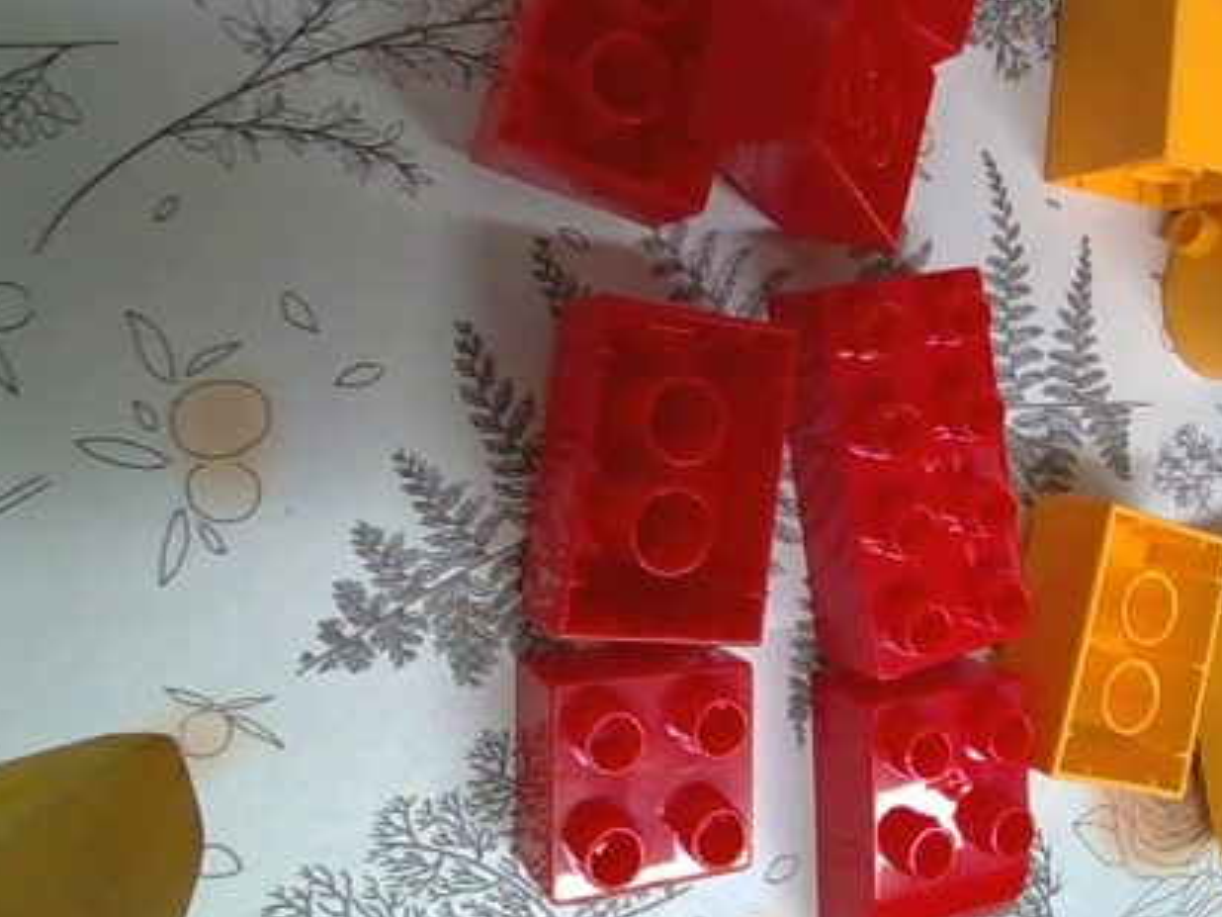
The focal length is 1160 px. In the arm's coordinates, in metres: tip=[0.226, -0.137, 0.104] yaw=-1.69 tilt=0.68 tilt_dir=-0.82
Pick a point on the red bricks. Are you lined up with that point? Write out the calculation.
Red bricks: at (763, 443)
Where the gripper would land if lowered vertically: (487, 613)
Gap right in the image ~ 0.036 m
Gap up in the image ~ 0.025 m
Image right, in the arm's axes = (cos(yaw), sin(yaw)) = (cos(-1.69), sin(-1.69)) = (-0.119, -0.993)
Image up, in the arm's axes = (-sin(yaw), cos(yaw)) = (0.993, -0.119)
Move = gap right * image right + gap up * image up = 0.036 * (-0.119, -0.993) + 0.025 * (0.993, -0.119) = (0.021, -0.039) m
Goal = tip + move = (0.226, -0.137) + (0.021, -0.039) = (0.247, -0.176) m
Distance to move = sqrt(0.021**2 + (-0.039)**2) = 0.044 m
Lined up (within 0.02 m)? 0.044 >= 0.02, so no
